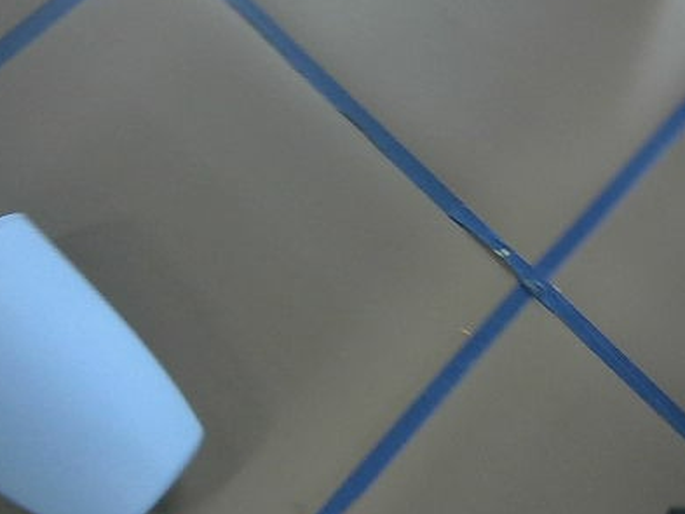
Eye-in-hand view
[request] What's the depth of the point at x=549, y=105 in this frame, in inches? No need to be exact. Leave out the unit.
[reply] 16
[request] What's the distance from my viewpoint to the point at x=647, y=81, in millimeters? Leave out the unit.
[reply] 416
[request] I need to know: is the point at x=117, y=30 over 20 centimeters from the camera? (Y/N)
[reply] Y
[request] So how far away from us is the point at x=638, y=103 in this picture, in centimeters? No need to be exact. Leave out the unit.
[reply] 41
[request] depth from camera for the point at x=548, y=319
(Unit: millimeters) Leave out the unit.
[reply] 381
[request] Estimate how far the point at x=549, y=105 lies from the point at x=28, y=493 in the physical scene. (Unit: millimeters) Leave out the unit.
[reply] 290
